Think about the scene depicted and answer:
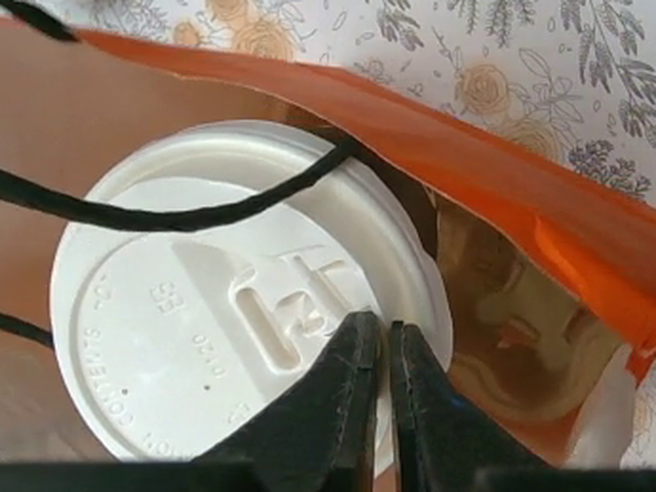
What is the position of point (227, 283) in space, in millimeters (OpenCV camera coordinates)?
(-21, 8, 156)

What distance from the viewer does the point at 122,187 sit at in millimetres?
159

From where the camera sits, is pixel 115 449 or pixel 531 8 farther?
pixel 531 8

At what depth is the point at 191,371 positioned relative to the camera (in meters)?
0.165

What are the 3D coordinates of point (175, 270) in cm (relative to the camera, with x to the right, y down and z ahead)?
(-3.1, 0.5, 15.9)

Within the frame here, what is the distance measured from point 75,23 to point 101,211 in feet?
1.387

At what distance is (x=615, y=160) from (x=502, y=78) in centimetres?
7.3

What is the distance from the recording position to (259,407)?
6.36 inches

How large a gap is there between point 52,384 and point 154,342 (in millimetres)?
64

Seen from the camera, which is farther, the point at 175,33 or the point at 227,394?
the point at 175,33

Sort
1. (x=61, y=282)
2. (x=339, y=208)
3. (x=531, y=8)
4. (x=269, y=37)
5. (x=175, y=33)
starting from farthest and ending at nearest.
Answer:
(x=175, y=33) → (x=269, y=37) → (x=531, y=8) → (x=61, y=282) → (x=339, y=208)

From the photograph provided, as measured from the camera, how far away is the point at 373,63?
0.424 m

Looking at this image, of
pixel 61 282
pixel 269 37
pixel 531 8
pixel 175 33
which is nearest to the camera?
pixel 61 282

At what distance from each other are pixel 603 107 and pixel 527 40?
0.172 ft

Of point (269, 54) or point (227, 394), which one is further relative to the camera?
point (269, 54)

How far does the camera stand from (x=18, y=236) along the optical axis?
204mm

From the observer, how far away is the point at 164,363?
0.166m

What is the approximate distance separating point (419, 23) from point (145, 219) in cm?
29.3

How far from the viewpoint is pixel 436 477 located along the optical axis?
0.232 ft

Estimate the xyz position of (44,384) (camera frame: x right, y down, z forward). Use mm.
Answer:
(-78, 38, 212)

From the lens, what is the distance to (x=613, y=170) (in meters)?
0.371

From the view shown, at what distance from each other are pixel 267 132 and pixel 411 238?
3.6 cm

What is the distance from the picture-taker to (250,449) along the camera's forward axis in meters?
0.082
